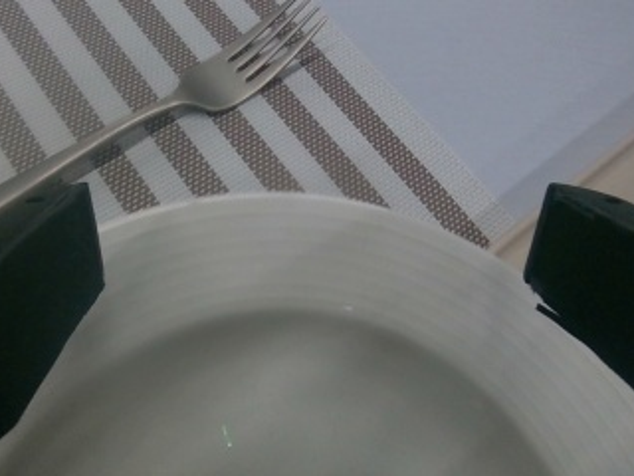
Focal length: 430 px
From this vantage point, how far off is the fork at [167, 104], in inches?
6.3 in.
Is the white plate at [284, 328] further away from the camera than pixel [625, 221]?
Yes.
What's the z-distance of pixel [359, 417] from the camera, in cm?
12.5 cm.
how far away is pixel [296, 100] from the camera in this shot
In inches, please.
6.7 in.
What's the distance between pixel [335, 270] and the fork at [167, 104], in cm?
9.6 cm.
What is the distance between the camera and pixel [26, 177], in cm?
14.2 cm.
